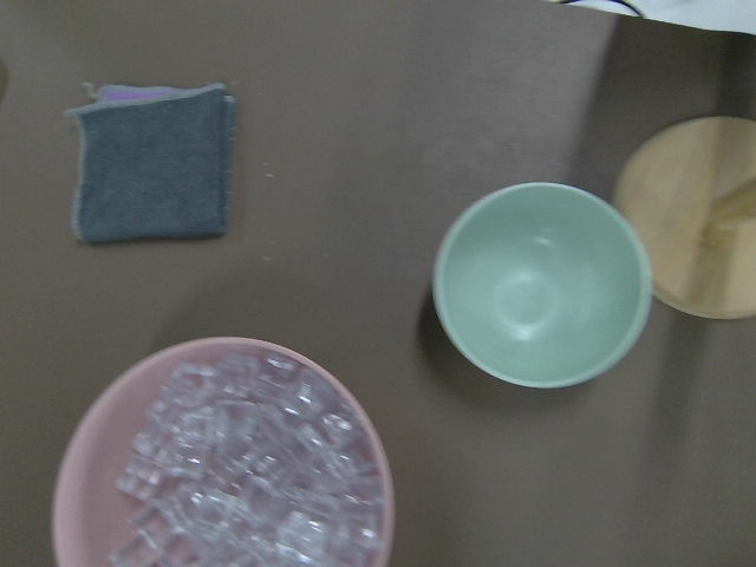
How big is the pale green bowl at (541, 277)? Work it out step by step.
Actual size ≈ 13.5 cm
Opposite edges: (434, 285), (650, 285)
Size in pixels = 650 − 434 = 216 px
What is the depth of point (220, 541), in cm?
35.5
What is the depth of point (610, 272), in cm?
36.9
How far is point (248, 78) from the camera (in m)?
0.455
